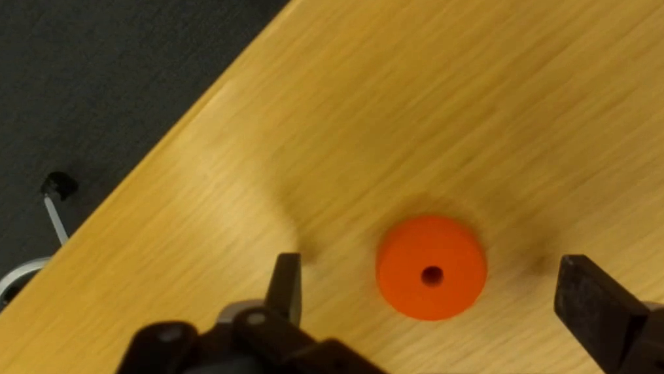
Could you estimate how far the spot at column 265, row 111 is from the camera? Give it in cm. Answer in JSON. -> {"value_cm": 15.7}
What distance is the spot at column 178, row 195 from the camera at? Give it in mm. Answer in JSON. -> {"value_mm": 168}
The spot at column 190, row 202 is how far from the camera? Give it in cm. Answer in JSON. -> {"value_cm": 16.9}
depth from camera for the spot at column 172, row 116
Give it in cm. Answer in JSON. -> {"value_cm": 121.2}
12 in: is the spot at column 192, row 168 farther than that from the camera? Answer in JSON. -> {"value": false}
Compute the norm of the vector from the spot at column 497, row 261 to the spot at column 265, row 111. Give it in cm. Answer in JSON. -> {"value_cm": 9.5}
